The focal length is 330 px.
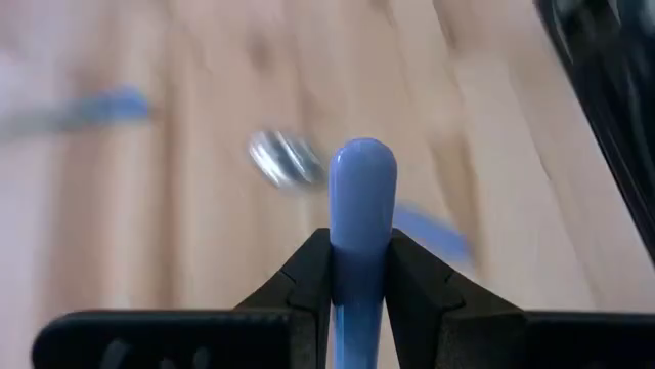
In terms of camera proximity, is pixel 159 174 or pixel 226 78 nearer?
pixel 159 174

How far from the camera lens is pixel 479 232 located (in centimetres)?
22.7

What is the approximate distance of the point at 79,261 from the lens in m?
0.211

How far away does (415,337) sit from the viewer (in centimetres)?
7.8

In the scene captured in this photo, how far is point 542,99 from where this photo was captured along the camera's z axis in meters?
0.265

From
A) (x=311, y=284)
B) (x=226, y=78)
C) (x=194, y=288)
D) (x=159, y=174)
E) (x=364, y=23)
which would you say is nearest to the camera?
(x=311, y=284)

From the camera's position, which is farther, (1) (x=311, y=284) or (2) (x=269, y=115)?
(2) (x=269, y=115)

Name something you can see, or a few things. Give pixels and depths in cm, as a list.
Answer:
- blue-handled utensil [360, 221]: 8.9 cm

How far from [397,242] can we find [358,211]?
1.5 cm

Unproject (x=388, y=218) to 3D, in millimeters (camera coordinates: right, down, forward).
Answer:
(16, 9, 91)

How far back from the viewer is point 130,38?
0.271m

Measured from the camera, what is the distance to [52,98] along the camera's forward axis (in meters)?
0.250

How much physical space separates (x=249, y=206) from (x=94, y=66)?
0.175 m

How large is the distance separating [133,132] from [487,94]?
0.899ft

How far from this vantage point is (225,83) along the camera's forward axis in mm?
259

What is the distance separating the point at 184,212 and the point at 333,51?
171mm

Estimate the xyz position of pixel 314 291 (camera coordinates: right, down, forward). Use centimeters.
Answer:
(-0.3, 2.1, 6.6)

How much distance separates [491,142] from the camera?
0.250 m
